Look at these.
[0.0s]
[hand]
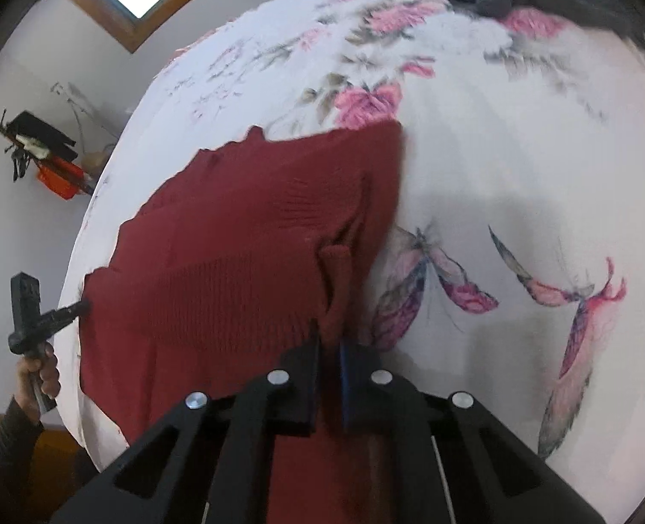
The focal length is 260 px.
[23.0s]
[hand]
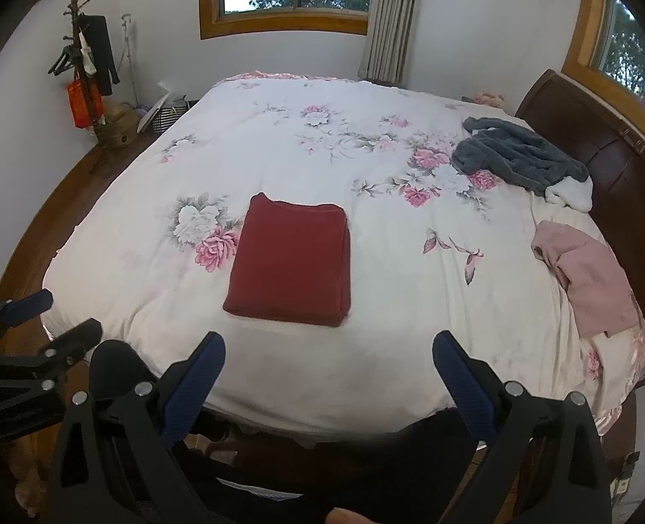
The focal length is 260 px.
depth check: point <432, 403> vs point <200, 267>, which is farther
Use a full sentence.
In terms of distance to the camera, between point <432, 403> and point <200, 267> the larger belongs to point <200, 267>.

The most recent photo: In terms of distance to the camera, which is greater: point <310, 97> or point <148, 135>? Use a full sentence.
Seen from the camera, of point <310, 97> and point <148, 135> the further one is point <148, 135>.

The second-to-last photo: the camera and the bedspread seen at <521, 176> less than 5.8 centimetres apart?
No

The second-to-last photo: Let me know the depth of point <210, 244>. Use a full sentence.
Along the camera's viewing axis, point <210, 244> is 22.0 centimetres out.

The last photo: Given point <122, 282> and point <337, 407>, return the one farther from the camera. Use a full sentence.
Comparing how far point <122, 282> and point <337, 407> are from the camera, the farther is point <122, 282>.

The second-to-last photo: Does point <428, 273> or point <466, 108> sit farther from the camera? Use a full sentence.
Of point <428, 273> and point <466, 108>, the one farther from the camera is point <466, 108>.

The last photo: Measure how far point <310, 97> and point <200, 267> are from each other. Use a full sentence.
The distance separating point <310, 97> and point <200, 267> is roughly 109.9 centimetres.

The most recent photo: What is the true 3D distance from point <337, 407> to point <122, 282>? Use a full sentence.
Measured in 3D, the distance from point <337, 407> to point <122, 282> is 57.1 centimetres.

